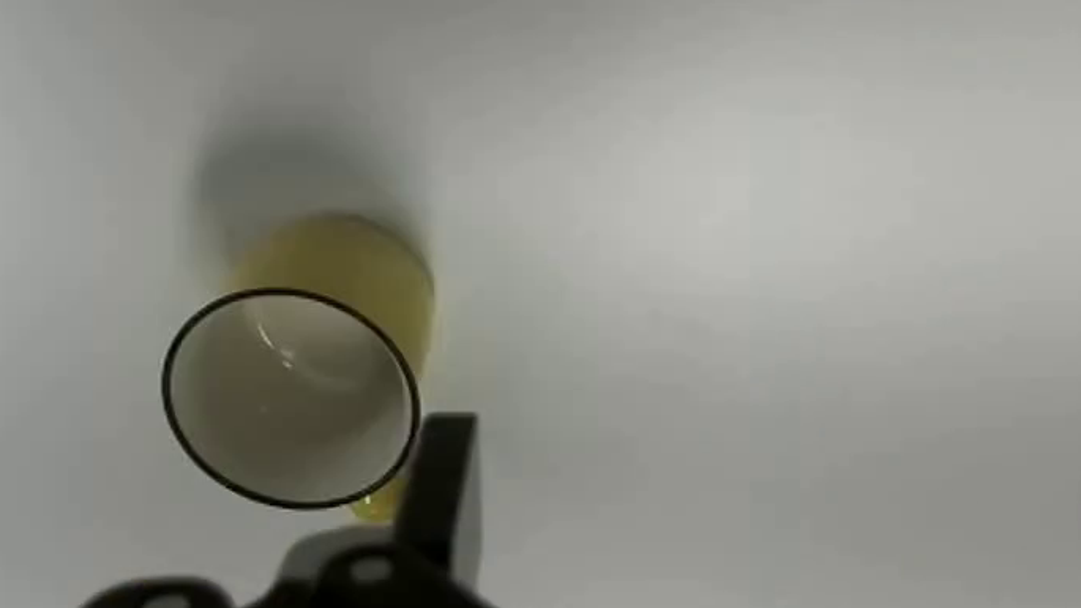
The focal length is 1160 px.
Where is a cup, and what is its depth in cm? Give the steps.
Location: (295, 359)
Opposite edges: (274, 506), (318, 216)
Size in pixels = sqrt((318 - 274)**2 + (506 - 216)**2) = 293 px
Actual size ~ 11.7 cm
Depth = focal length * actual size / size in pixels = 1160 * 11.7 / 293 = 46.3 cm
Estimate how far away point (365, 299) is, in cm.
42.6
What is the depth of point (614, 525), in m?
0.560
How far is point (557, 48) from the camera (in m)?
0.445
